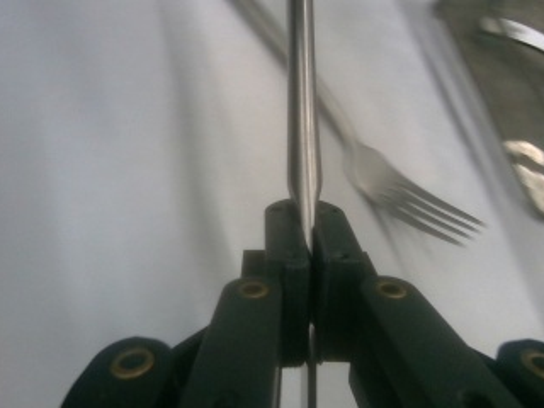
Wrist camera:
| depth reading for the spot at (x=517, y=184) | 200 millimeters |
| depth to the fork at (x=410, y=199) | 177 millimeters |
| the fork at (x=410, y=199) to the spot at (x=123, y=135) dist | 132 millimeters |
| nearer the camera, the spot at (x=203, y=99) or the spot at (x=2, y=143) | the spot at (x=2, y=143) |
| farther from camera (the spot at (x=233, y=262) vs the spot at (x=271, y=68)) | the spot at (x=271, y=68) |
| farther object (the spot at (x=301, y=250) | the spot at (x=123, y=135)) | the spot at (x=123, y=135) |
